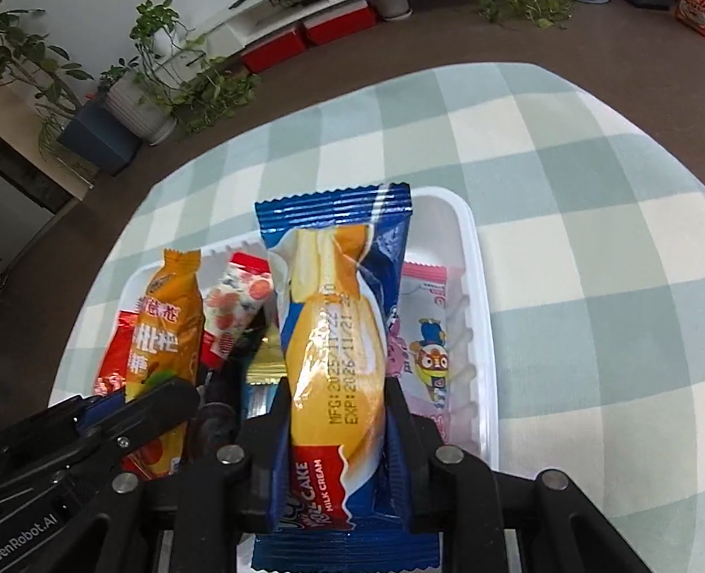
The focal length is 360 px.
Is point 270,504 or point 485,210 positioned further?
point 485,210

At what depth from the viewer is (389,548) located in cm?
9.6

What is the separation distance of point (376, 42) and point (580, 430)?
1.71m

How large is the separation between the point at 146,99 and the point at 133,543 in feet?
7.25

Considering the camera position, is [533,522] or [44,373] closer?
[533,522]

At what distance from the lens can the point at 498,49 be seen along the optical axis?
104.8cm

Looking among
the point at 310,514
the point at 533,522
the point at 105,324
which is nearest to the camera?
the point at 533,522

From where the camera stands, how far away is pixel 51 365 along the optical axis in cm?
136.8

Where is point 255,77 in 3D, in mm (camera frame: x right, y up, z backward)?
(-497, 1099, -1582)

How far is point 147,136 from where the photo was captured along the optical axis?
176.9cm

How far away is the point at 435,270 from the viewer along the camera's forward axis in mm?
189

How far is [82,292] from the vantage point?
4.836 ft

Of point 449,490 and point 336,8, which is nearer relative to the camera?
point 449,490

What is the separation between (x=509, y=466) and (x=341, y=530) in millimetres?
88

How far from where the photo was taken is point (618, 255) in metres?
0.16

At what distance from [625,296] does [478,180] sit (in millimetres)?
115

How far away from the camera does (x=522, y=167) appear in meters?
0.20

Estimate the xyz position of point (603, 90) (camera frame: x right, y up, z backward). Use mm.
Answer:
(804, 627, -791)

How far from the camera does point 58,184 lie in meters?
1.99

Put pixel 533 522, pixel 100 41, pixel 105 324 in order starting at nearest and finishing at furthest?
pixel 533 522
pixel 105 324
pixel 100 41

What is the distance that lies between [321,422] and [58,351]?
2024 millimetres

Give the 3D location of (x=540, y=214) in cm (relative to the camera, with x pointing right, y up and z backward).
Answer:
(11.2, 4.3, -18.7)

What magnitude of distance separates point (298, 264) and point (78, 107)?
252.1 cm
